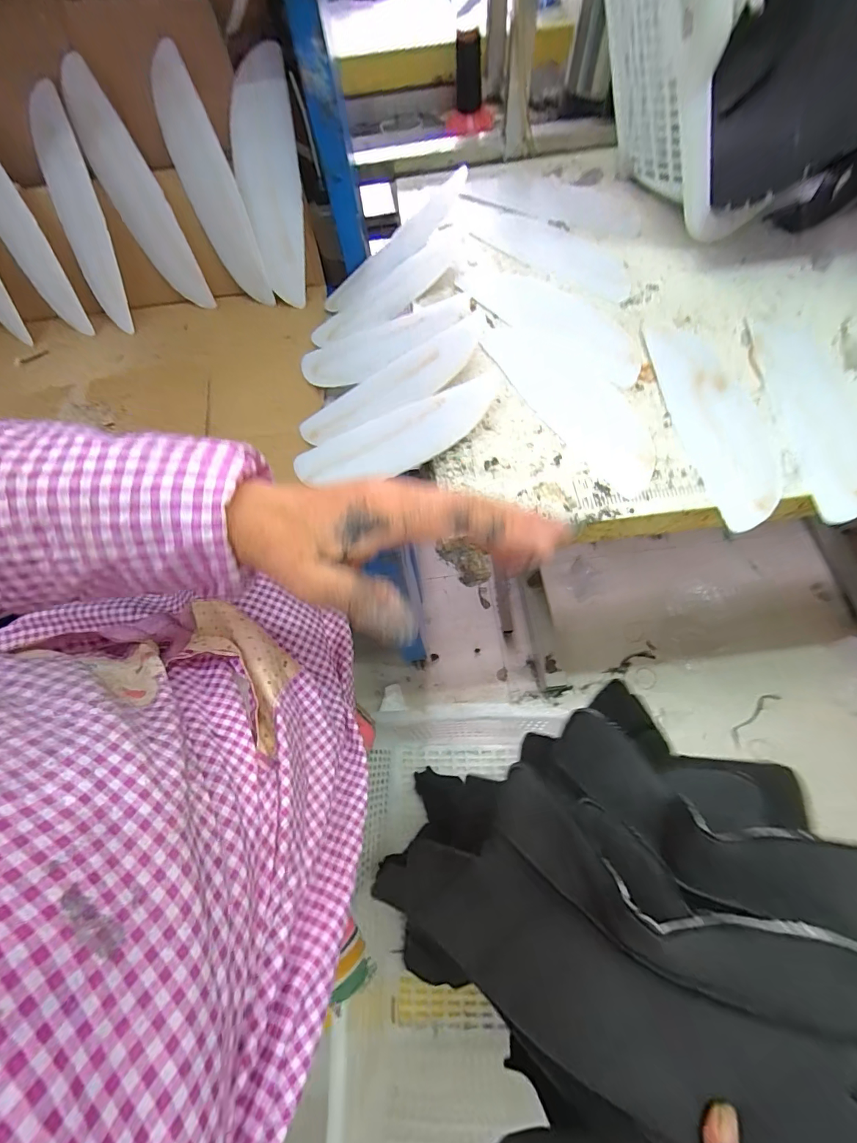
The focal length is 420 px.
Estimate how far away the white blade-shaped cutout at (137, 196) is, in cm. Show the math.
Opposite edges: (62, 60), (208, 308)
Real size: about 35.0 cm
Apparent size = sqrt((208 - 62)^2 + (308 - 60)^2) = 288 px
Distance = focal length * real size / apparent size = 420 * 35.0 / 288 = 51.0 cm
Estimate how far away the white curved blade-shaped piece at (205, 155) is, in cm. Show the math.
Opposite edges: (155, 50), (266, 305)
Real size: about 36.2 cm
Apparent size = sqrt((266 - 155)^2 + (305 - 50)^2) = 278 px
Distance = focal length * real size / apparent size = 420 * 36.2 / 278 = 54.7 cm
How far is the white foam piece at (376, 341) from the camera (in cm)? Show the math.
Opposite edges: (303, 376), (470, 311)
Real size: about 19.2 cm
Apparent size = sqrt((470 - 303)^2 + (376 - 311)^2) = 179 px
Distance = focal length * real size / apparent size = 420 * 19.2 / 179 = 45.1 cm
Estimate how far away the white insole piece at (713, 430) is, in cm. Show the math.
Opposite edges: (664, 327), (762, 523)
Real size: about 18.5 cm
Apparent size = sqrt((762 - 664)^2 + (523 - 327)^2) = 219 px
Distance = focal length * real size / apparent size = 420 * 18.5 / 219 = 35.5 cm
